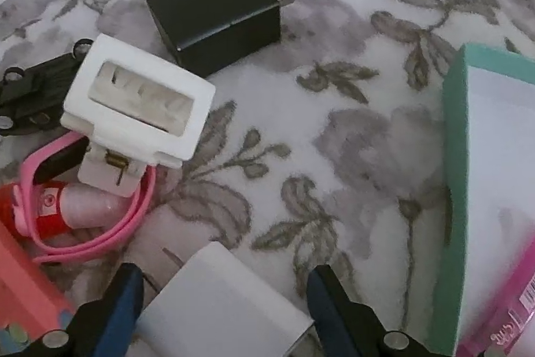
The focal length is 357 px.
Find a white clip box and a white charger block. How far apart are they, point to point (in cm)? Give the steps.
White clip box: at (137, 102), depth: about 12.0 cm
White charger block: at (224, 319), depth: about 9.6 cm
Difference across the image: about 7.3 cm
Depth difference = 12.0 - 9.6 = 2.4 cm
Straight-line distance = sqrt(difference across the image^2 + depth difference^2) = sqrt(7.3^2 + 2.4^2) = 7.7 cm
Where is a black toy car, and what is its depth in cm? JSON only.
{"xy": [30, 99], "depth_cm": 14.9}
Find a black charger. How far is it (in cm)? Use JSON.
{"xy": [216, 22], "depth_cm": 13.9}
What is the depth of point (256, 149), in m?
0.145
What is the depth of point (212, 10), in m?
0.142
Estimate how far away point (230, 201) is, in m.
0.139
